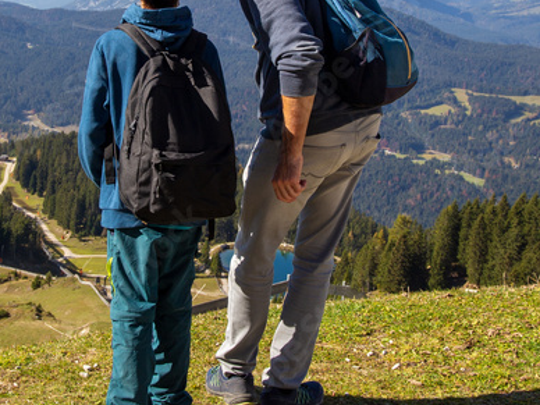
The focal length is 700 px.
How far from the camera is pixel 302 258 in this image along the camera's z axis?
583cm

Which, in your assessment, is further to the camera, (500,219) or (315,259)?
(500,219)

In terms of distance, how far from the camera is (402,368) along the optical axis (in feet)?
24.7

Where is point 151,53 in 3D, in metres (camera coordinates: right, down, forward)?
(-0.81, -1.01, 4.62)

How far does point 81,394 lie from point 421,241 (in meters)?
60.8

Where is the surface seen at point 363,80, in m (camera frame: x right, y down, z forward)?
(0.63, -0.85, 4.87)

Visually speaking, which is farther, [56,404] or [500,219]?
[500,219]

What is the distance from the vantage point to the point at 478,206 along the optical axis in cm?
6969

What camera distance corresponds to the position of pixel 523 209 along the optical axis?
65.3m

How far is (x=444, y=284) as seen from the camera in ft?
210

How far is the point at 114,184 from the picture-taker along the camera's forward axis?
494cm

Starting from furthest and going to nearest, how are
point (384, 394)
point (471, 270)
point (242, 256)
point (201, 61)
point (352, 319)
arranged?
point (471, 270) > point (352, 319) > point (384, 394) > point (242, 256) > point (201, 61)

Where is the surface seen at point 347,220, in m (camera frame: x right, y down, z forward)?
(0.62, 0.12, 6.03)

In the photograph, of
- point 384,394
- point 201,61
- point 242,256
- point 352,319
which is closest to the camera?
point 201,61

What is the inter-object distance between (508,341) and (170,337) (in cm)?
442

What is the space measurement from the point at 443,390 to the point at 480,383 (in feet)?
1.36

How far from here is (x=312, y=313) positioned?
5931 millimetres

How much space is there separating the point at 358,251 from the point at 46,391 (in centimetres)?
7223

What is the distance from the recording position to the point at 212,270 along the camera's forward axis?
75034 millimetres

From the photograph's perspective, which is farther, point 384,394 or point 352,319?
point 352,319

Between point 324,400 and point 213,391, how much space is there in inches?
39.0

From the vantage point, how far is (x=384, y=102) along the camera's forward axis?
496 centimetres

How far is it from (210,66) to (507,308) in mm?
6232
